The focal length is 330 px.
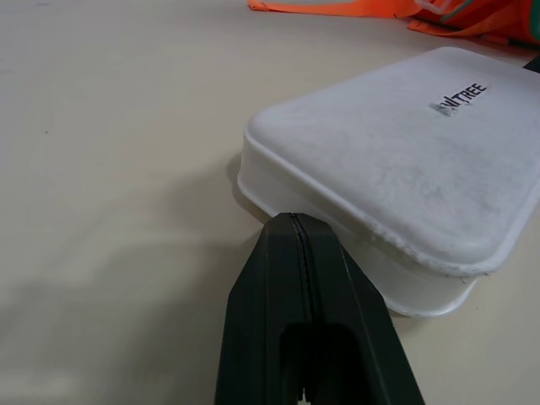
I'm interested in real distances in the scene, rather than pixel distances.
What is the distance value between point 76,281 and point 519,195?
0.130 m

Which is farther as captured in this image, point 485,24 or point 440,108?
point 485,24

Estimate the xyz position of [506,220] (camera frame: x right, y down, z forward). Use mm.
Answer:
(61, 4, 84)

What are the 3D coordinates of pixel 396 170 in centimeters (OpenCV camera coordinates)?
(3.6, -0.9, 9.3)

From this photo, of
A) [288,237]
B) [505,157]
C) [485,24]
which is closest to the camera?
[288,237]

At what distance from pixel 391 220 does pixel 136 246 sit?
75 millimetres

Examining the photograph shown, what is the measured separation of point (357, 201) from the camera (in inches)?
3.30

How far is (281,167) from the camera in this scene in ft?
0.316

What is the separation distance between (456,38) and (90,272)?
0.437m

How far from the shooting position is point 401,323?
94 millimetres

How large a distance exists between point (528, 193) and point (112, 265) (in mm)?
125

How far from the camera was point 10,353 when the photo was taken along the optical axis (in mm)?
80

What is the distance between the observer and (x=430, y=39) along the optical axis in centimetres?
35.5

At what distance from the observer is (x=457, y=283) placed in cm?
8.0

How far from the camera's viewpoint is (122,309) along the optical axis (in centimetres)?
8.9

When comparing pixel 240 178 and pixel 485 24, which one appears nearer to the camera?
pixel 240 178

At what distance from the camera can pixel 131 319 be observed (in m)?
0.087

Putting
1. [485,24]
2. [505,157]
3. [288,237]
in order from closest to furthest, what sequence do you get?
[288,237]
[505,157]
[485,24]

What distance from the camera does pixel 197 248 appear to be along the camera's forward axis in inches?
4.13

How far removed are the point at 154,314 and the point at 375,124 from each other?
91mm

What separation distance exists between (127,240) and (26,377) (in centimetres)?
4.2

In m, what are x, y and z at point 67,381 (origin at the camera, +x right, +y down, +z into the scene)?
(-0.048, 0.042, 0.077)

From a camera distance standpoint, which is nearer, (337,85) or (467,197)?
(467,197)
